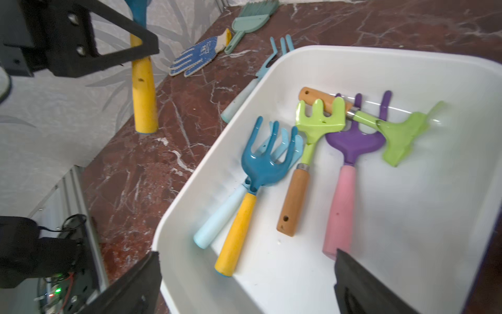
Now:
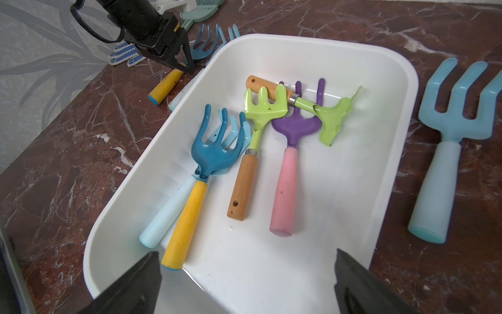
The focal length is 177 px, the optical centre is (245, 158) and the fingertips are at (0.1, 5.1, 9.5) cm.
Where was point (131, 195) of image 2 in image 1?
[189, 199]
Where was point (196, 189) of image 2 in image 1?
[246, 201]
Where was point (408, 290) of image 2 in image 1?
out of view
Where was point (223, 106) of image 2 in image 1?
[274, 117]
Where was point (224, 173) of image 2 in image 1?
[274, 184]
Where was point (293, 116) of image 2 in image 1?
[351, 130]
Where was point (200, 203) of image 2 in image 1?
[249, 214]
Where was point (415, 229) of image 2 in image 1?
out of view
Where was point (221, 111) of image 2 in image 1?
[272, 123]
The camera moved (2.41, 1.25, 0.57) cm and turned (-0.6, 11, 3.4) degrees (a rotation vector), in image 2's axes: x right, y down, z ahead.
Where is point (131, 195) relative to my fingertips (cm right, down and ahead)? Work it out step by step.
Same point in image 1: (189, 199)
Lens distortion: small
With the camera's turn undone = (189, 199) rotated by (0.6, -11, -3.4) degrees = (152, 205)
Shift in x = 152 − 131 = 21 px
Pixels from centre = 152 − 245 = -93 px
Depth = (focal length × move right − pixels from centre × move ahead) / shift = (177 × 2.41 − (-93) × 0.57) / 21 = (426.57 − (-53.01)) / 21 = 479.58 / 21 = 22.8 cm
Right of the camera ≈ -14.7 cm
Down from the camera ≈ 4.6 cm
From the fingertips = (right, down, depth) − fingertips = (-14.7, 4.6, 22.8) − (0.1, 5.1, 9.5) = (-14.8, -0.5, 13.3) cm
Between the fingers? no
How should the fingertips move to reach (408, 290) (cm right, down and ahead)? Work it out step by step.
Same point in image 1: out of view, so can't triangulate
Depth by eye ≈ 16.5 cm
Right of the camera ≈ 15.4 cm
Down from the camera ≈ 11.6 cm
From the fingertips = (right, down, depth) − fingertips = (15.4, 11.6, 16.5) − (0.1, 5.1, 9.5) = (15.3, 6.5, 7.0) cm
Between the fingers? no
